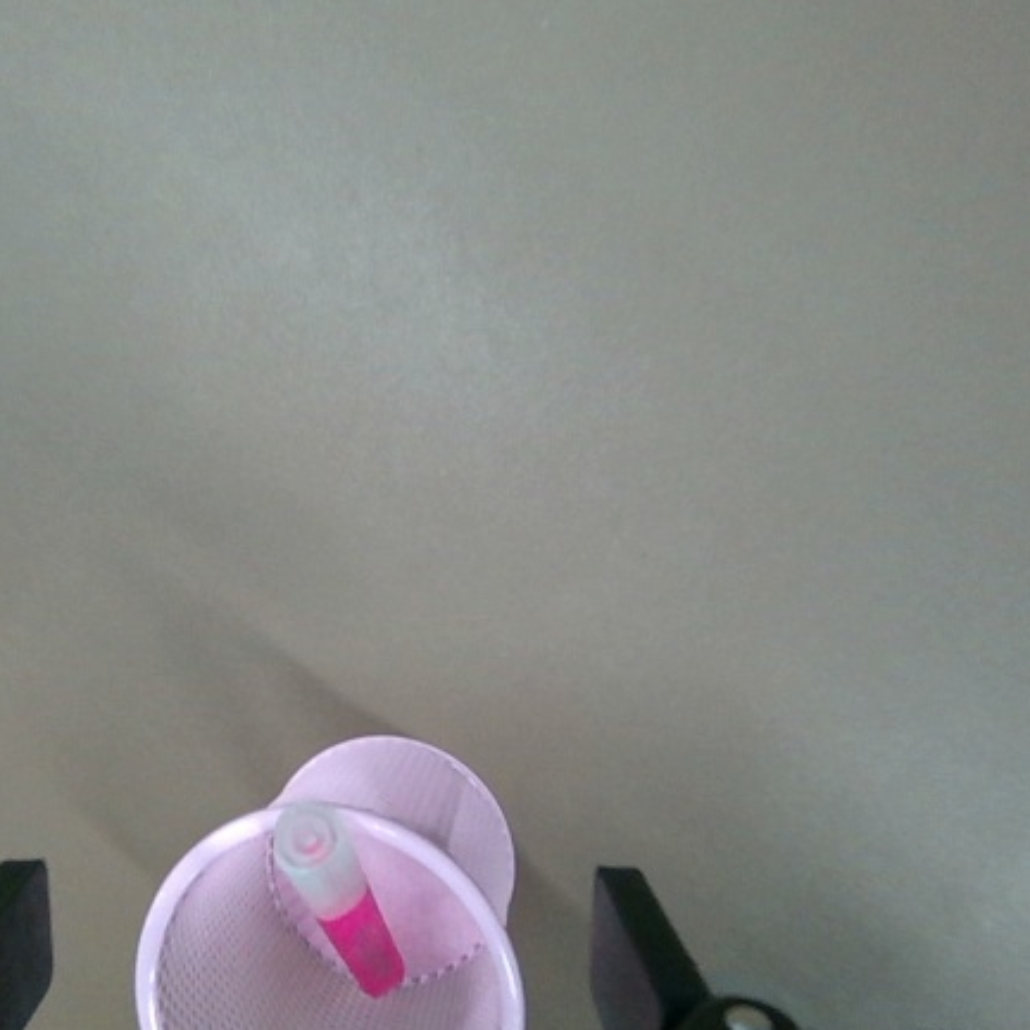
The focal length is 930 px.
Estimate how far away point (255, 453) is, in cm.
30.7
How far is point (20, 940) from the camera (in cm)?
14.0
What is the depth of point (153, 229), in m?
0.310
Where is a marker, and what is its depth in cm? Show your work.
Location: (312, 848)
Opposite edges: (312, 912), (368, 884)
Apparent size = √((368 - 312)² + (912 - 884)²) = 63 px
Actual size ≈ 1.4 cm
Distance from the camera = focal length · actual size / apparent size = 930 · 1.4 / 63 = 20.7 cm
